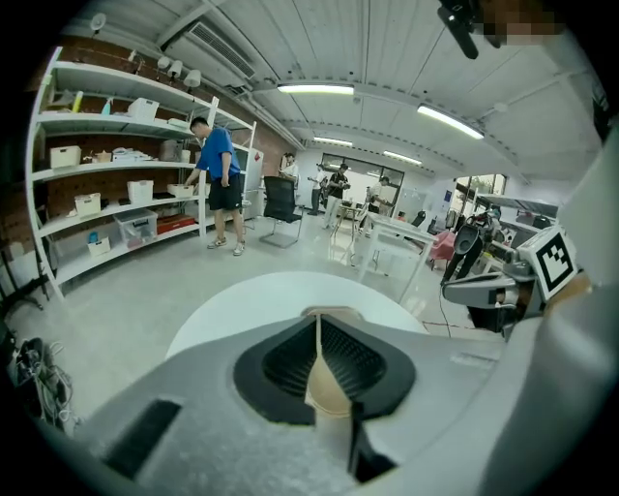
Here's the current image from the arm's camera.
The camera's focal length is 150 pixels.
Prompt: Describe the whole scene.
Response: A fisheye view shows a bright indoor workspace with a pale floor, long ceiling lights and white shelves holding bins on the left. A person in a blue top and dark shorts reaches toward a shelf, while other people stand farther back near tables and equipment. A grey gripper with black ridged pads fills the foreground, in front of a white rounded surface.

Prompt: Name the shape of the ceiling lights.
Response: Long, thin strips

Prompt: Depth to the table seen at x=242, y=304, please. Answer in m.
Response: 0.27 m

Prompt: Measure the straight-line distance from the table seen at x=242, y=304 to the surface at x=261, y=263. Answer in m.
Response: 1.39 m

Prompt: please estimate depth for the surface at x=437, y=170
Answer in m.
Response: 3.90 m

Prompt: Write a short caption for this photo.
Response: Fisheye view of a busy workshop

